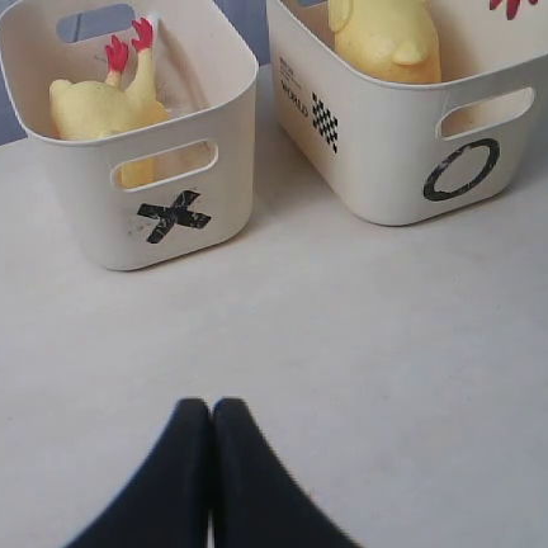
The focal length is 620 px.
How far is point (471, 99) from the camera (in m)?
0.43
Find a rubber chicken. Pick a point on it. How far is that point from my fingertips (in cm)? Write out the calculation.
Where the fingertips would meet: pixel (214, 442), depth ≈ 12.0 cm
Rubber chicken: pixel (387, 38), depth ≈ 49.5 cm
Forward = object depth − fingertip depth = 49.5 − 12.0 = 37.5 cm
Right of the fingertips ≈ 14.1 cm
Down from the fingertips ≈ -21.9 cm
Straight-line distance = √(forward² + right² + down²) = √(37.5² + 14.1² + (-21.9)²) = 45.7 cm
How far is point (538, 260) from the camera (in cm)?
49.3
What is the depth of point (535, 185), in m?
0.55
